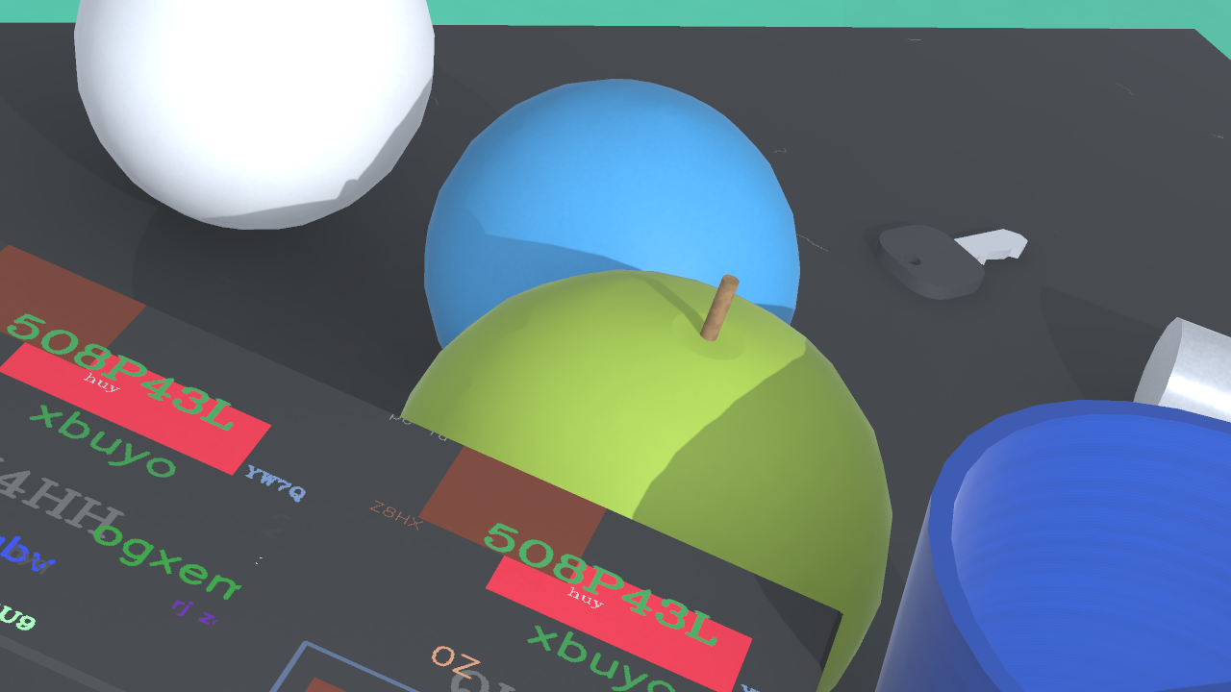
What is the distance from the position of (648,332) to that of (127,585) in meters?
0.100

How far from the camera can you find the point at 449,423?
34.7cm

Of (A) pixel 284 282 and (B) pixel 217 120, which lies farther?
(A) pixel 284 282

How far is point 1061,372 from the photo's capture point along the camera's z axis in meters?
0.517

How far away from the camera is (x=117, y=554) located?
277 millimetres

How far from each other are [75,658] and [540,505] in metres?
0.068

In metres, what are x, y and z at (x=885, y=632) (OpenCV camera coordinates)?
(0.047, 0.050, 0.427)

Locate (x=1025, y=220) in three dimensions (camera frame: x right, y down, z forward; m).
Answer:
(0.096, -0.029, 0.567)

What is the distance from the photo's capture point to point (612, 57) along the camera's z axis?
571 millimetres

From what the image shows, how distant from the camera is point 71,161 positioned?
46.8cm

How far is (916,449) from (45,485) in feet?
0.759

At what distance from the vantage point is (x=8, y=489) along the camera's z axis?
0.280 m

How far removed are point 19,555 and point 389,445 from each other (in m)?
0.053

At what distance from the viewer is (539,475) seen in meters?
0.335

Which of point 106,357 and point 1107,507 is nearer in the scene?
point 106,357

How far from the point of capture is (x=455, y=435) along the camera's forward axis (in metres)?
0.345

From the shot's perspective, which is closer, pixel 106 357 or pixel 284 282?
pixel 106 357
